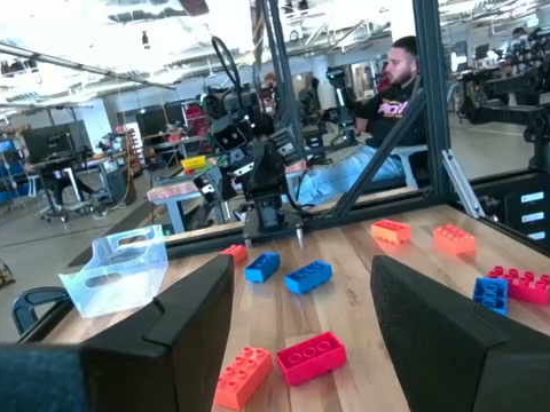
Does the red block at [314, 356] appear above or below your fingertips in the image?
below
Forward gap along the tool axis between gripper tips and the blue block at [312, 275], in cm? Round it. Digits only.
37
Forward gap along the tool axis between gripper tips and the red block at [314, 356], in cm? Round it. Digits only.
20
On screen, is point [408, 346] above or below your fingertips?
below
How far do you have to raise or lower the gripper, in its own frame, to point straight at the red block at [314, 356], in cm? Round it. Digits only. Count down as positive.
20
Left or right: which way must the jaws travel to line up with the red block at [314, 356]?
right
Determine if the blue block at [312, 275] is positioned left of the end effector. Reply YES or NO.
NO
